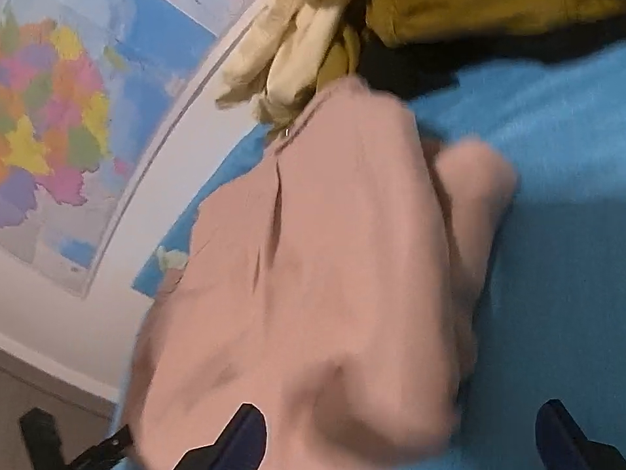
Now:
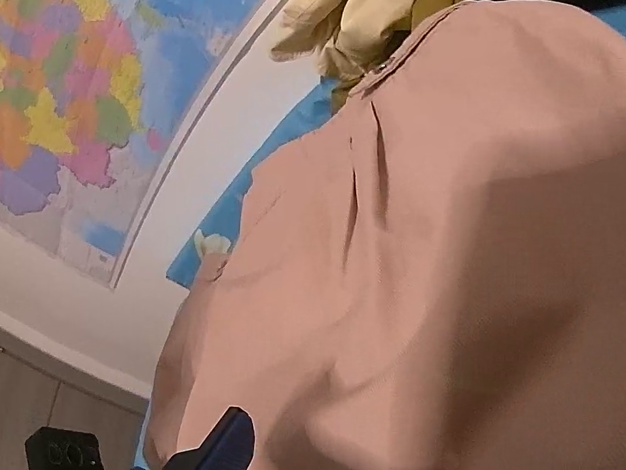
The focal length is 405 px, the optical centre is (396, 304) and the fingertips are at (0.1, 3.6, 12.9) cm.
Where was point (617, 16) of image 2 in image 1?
[471, 80]
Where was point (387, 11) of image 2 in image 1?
[298, 79]
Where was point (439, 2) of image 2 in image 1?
[338, 69]
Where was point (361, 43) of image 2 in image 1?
[282, 101]
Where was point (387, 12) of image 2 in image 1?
[298, 80]
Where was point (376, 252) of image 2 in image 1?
[264, 286]
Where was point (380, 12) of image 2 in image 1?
[293, 79]
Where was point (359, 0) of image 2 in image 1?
[278, 67]
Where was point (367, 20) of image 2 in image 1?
[284, 85]
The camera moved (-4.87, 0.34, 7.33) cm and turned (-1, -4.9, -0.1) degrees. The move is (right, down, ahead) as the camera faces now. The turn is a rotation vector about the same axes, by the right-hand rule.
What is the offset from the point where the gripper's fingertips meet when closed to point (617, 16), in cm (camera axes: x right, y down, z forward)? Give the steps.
Same point in image 1: (471, 80)
Lens distortion: too large to triangulate
Depth by eye ≈ 15.9 cm
Right of the camera ≈ 12.5 cm
Down from the camera ≈ -16.2 cm
From the fingertips = (right, down, depth) − fingertips = (12.5, -16.2, 15.9) − (0.1, 3.6, 12.9) = (12.4, -19.8, 3.0) cm
Between the fingers? no
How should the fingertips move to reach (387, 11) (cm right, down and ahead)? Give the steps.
Same point in image 1: (298, 79)
Lens distortion: too large to triangulate
Depth by eye ≈ 20.9 cm
Right of the camera ≈ -0.5 cm
Down from the camera ≈ -18.7 cm
From the fingertips = (right, down, depth) − fingertips = (-0.5, -18.7, 20.9) − (0.1, 3.6, 12.9) = (-0.6, -22.3, 8.0) cm
Between the fingers? no
